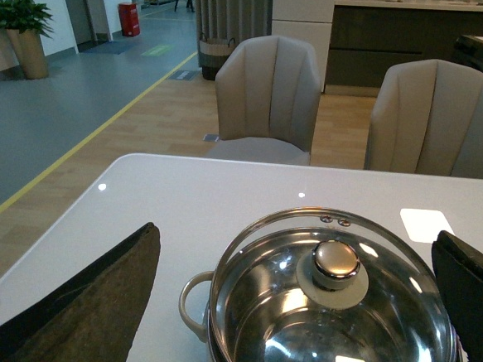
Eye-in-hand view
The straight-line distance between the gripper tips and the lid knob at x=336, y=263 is 21.8 cm.
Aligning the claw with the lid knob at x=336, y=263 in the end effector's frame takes 5.7 cm right and 15.7 cm down.
